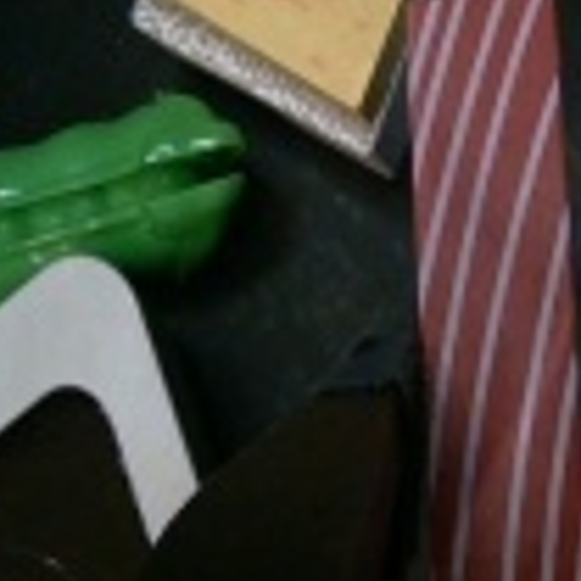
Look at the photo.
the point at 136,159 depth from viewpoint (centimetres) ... 21.6
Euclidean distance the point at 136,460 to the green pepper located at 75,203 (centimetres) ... 5.1
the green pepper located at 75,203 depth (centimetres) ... 22.3
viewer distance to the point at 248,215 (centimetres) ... 22.3
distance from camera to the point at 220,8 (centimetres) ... 20.0
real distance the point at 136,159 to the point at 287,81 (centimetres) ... 3.9
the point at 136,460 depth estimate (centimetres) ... 20.4
